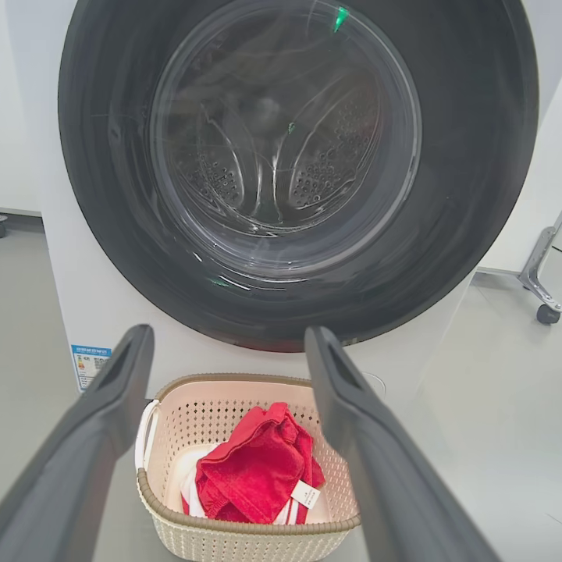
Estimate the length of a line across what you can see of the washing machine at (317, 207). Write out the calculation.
Real span: about 52.3 cm
Edges: (42, 207), (513, 207)
Span in pixels = 513 - 42 = 471 px
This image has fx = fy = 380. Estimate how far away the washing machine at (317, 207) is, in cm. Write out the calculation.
Depth = focal length * real span / span in pixels = 380 * 52.3 / 471 = 42.2 cm
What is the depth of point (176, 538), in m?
0.406
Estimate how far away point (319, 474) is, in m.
0.574
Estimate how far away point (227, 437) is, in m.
0.615
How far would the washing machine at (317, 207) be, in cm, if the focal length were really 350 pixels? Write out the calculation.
Depth = focal length * real span / span in pixels = 350 * 52.3 / 471 = 38.9 cm
